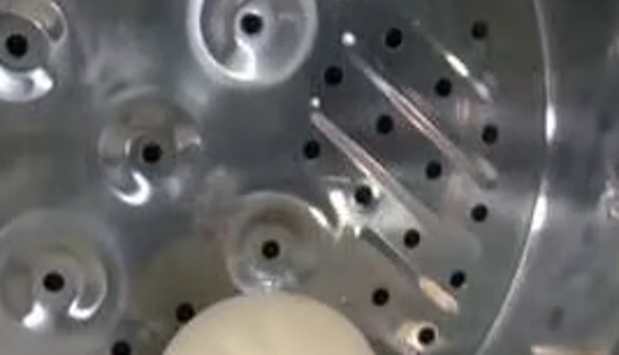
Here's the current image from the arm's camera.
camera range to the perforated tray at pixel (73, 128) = 23.3 centimetres
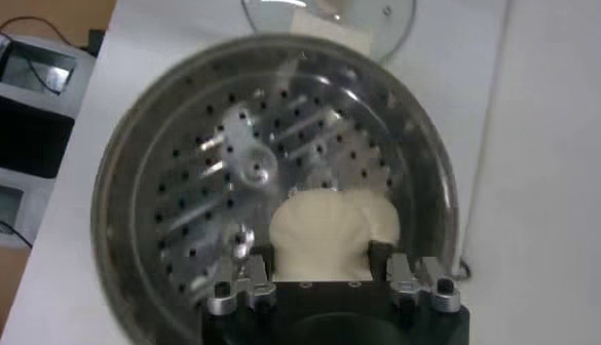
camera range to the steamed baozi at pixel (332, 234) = 21.6 centimetres
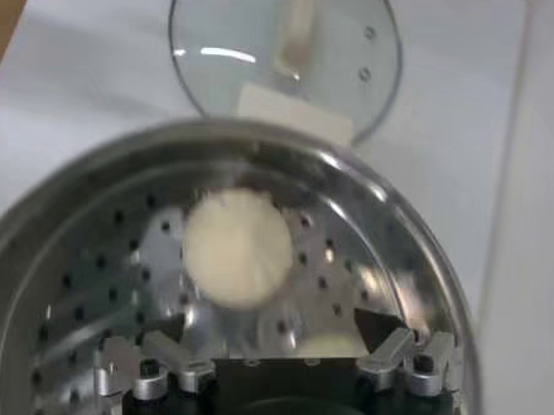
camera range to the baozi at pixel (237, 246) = 25.5 centimetres
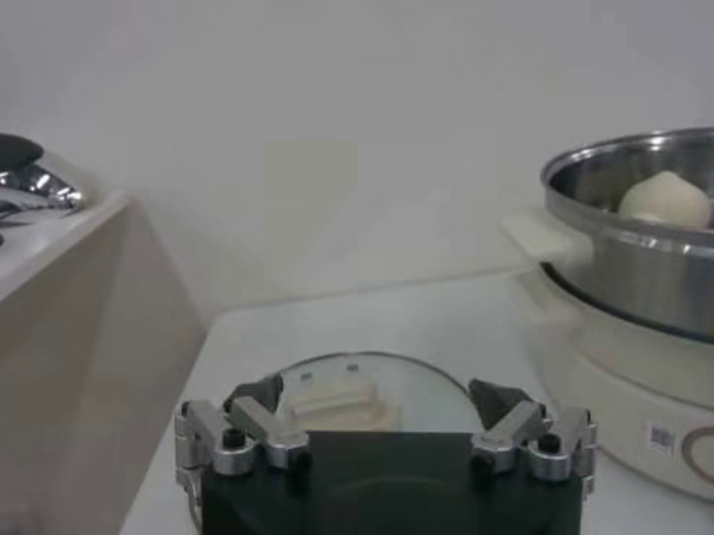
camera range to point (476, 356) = 55.1 centimetres
